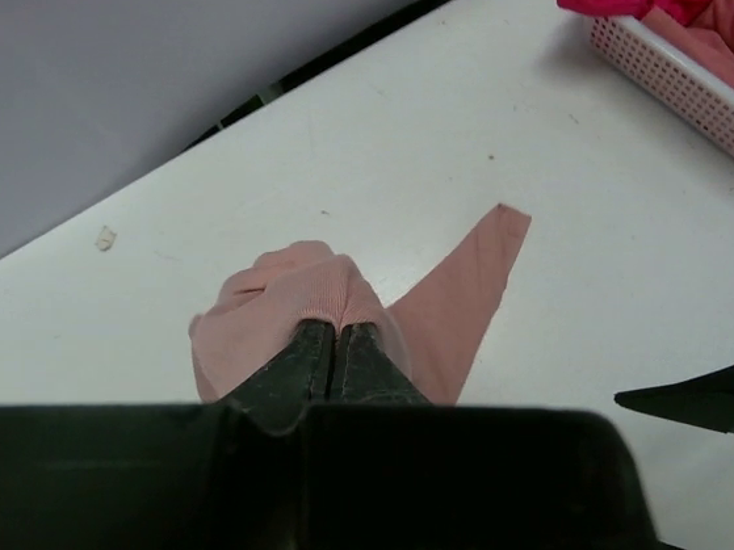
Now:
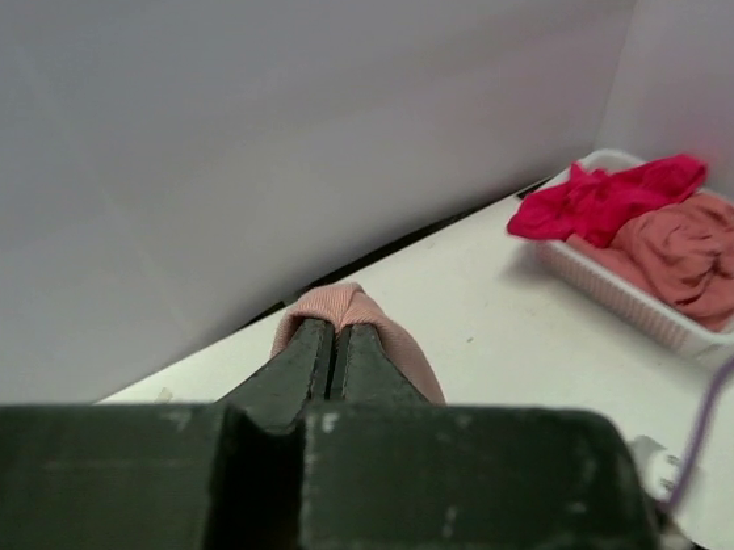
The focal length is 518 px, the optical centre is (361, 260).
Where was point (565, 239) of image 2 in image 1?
[642, 14]
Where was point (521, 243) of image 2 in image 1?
[571, 19]
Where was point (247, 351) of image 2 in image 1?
[207, 172]
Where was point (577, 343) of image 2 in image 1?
[629, 161]
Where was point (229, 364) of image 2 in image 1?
[183, 193]
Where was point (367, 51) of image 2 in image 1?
out of view
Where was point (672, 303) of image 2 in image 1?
out of view
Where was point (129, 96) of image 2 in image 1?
out of view
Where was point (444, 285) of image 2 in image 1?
[459, 81]
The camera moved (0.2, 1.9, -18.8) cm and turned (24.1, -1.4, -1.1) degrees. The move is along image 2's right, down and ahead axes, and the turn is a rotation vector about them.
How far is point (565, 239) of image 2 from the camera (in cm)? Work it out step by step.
Same point in image 1: (642, 14)
Lens distortion: small
Corrected for the turn = (642, 14) rotated by (-24.1, 1.4, 1.1) degrees = (633, 252)
Parallax in x = 633 - 565 = 68 px
Pixels from centre = 633 - 361 = 272 px
Depth = (focal length · move right - pixels from centre · move ahead) / parallax = (518 · 0.2 - 272 · (-18.8)) / 68 = (103.6 - (-5113.6)) / 68 = 5217.2 / 68 = 76.7 cm
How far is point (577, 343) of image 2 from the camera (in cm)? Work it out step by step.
Same point in image 1: (629, 161)
Lens distortion: small
Corrected for the turn = (629, 161) rotated by (-24.1, 1.4, 1.1) degrees = (648, 388)
Parallax in x = 648 - 577 = 71 px
Pixels from centre = 648 - 361 = 287 px
Depth = (focal length · move right - pixels from centre · move ahead) / parallax = (518 · 0.2 - 287 · (-18.8)) / 71 = (103.6 - (-5395.6)) / 71 = 5499.2 / 71 = 77.5 cm
